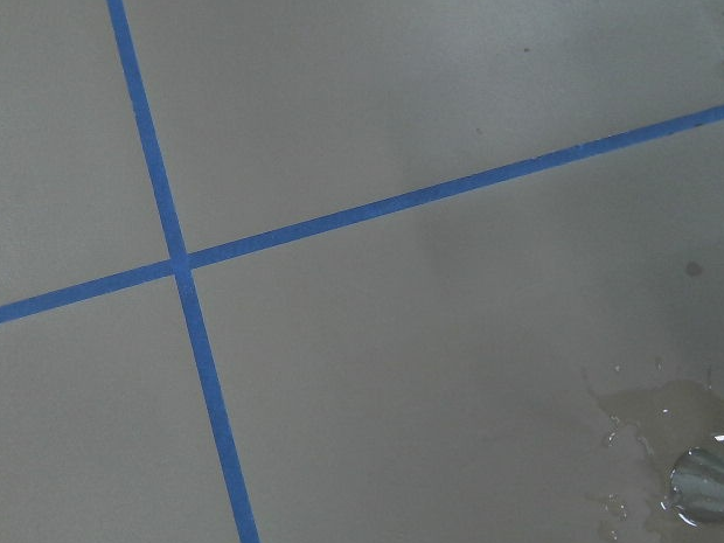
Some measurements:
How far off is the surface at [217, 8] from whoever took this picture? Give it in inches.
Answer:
14.4 inches.
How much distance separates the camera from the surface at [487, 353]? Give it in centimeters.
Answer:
32.8 centimeters.
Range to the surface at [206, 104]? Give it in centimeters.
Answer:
35.2 centimeters.
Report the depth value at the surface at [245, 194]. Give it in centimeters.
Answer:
34.1 centimeters.
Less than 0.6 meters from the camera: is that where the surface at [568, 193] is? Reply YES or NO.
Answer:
YES.
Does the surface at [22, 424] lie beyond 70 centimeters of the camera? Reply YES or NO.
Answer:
NO.
